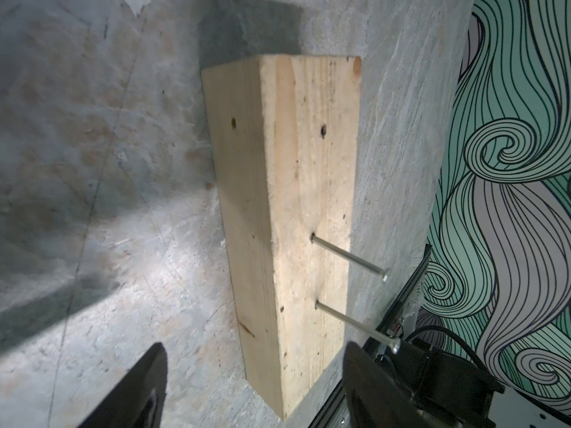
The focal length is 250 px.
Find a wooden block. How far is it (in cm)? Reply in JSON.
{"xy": [282, 104], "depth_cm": 10.1}
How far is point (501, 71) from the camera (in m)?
0.452
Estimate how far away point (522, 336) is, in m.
0.564
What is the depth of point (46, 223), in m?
0.089
